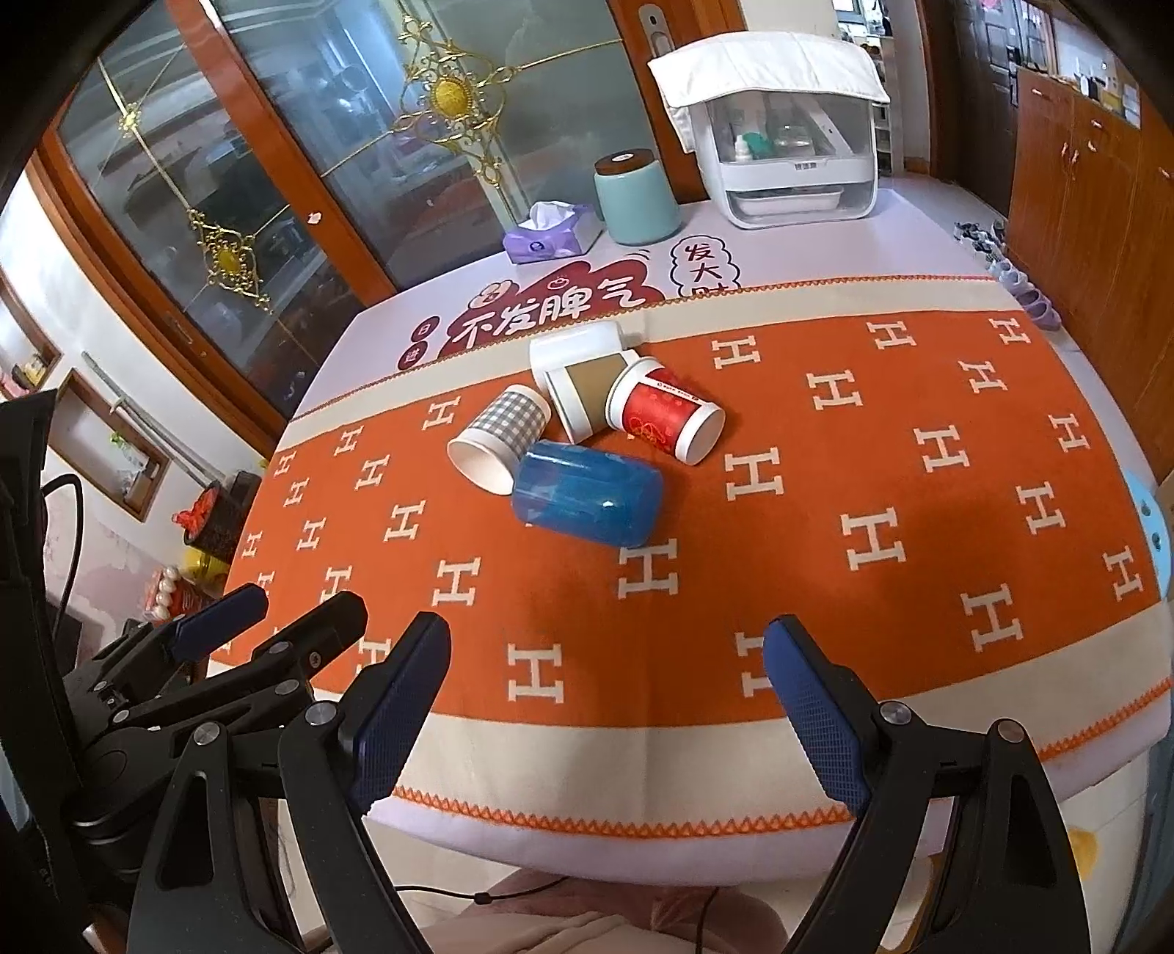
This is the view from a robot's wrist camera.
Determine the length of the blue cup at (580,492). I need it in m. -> Probably 0.114 m.
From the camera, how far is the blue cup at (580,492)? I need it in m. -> Close to 0.334 m.
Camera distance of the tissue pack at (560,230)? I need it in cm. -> I'd say 62.0 cm.
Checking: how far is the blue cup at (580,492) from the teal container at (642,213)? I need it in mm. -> I'd say 486 mm.
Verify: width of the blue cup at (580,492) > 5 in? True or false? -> false
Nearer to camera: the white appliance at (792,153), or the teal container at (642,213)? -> The nearer one is the white appliance.
